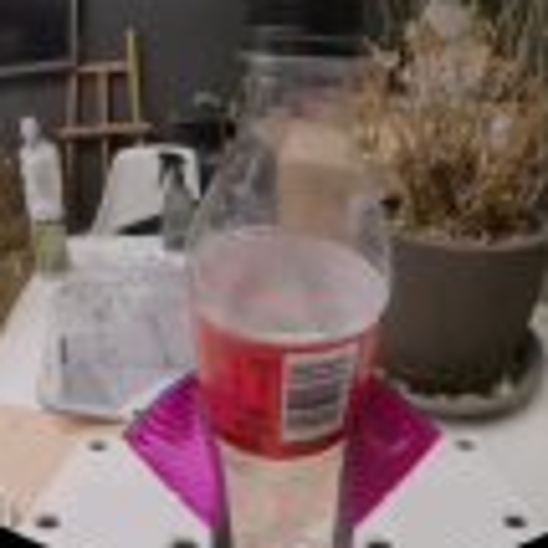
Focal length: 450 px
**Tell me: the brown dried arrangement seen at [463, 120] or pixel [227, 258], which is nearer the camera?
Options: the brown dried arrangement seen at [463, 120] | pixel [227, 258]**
pixel [227, 258]

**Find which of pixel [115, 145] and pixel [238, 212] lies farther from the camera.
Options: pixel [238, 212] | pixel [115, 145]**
pixel [115, 145]

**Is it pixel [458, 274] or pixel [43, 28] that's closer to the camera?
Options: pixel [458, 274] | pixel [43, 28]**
pixel [458, 274]

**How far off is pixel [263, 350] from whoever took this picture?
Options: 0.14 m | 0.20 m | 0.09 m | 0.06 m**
0.09 m

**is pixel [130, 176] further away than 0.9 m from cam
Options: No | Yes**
Yes

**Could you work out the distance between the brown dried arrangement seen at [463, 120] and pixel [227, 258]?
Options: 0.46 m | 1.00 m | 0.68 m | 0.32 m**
0.46 m

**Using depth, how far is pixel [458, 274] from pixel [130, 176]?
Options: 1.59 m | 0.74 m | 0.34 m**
1.59 m

